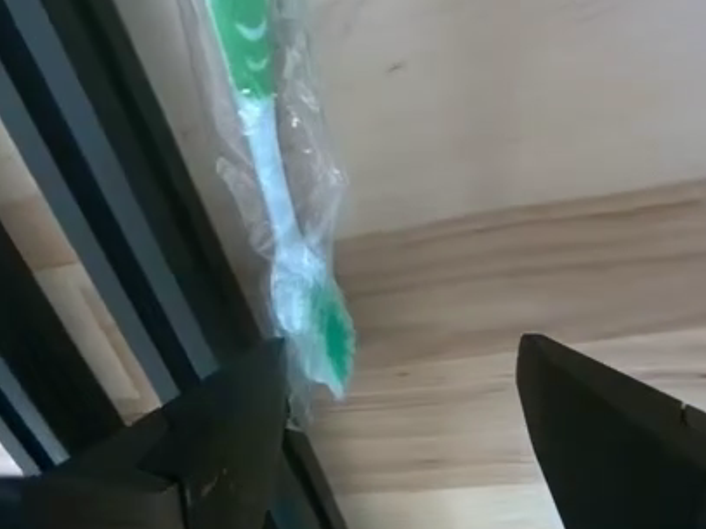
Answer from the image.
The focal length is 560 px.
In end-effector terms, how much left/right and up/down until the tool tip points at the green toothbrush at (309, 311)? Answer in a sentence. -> The sideways and vertical offset from the gripper's axis to the green toothbrush at (309, 311) is 0.020 m left and 0.004 m up.
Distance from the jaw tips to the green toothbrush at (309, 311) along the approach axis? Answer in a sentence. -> The fingertips would draw level with the green toothbrush at (309, 311) after a forward move of 0.012 m.
